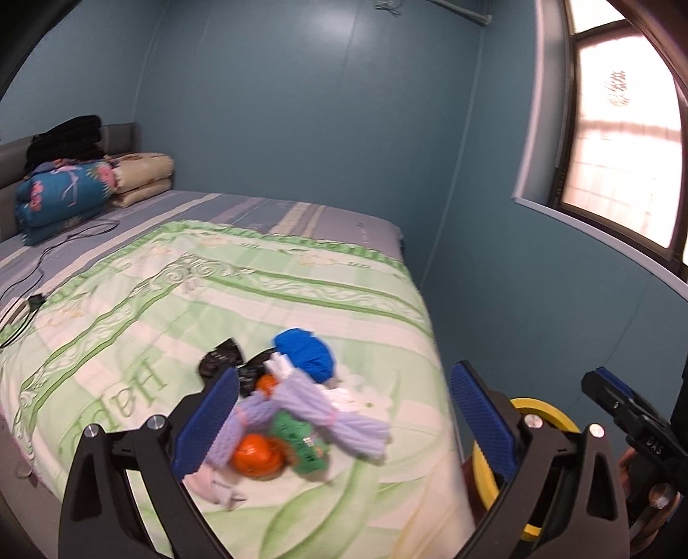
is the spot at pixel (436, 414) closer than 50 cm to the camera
yes
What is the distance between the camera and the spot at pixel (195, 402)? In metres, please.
It's roughly 0.077 m from the lens.
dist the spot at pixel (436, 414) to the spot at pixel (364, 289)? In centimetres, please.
Looks like 35.9 cm.
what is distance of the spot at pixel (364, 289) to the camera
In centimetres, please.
64.7 cm from the camera.
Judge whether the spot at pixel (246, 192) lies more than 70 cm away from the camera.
yes
